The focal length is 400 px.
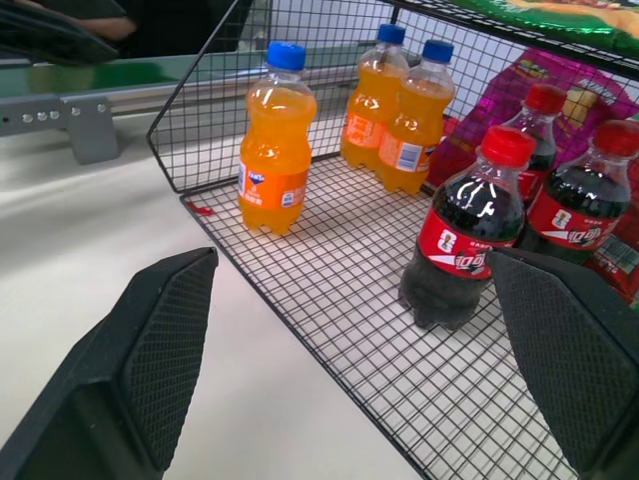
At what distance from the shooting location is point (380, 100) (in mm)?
448

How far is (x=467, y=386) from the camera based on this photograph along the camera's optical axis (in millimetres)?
281

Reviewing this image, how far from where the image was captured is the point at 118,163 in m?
0.435

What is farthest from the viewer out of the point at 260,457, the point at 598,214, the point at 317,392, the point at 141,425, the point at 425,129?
the point at 425,129

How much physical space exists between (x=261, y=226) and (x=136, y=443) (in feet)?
1.091

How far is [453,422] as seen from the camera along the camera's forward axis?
257 mm

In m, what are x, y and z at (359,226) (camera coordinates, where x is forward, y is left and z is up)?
(0.412, -0.047, 0.013)

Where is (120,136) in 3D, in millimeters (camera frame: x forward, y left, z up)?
(477, 236, 124)

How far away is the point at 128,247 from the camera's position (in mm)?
342

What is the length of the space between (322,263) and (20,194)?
0.301 meters

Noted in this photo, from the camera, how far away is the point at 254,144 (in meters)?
0.321

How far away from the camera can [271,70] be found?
0.992 ft

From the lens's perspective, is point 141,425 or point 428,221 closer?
point 141,425

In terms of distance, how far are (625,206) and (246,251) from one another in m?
0.311

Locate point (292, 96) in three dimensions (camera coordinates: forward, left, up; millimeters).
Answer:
(309, 18, 111)

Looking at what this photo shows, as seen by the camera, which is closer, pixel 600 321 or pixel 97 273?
pixel 600 321

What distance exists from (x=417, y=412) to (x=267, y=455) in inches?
4.02

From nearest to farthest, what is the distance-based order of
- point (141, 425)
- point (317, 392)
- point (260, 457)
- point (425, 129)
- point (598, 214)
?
point (141, 425) → point (260, 457) → point (317, 392) → point (598, 214) → point (425, 129)

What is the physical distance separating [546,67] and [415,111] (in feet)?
0.524

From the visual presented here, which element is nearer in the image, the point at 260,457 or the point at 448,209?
the point at 260,457

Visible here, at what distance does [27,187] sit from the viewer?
389mm

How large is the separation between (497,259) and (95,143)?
430 mm

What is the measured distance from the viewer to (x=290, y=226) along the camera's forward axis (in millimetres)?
398
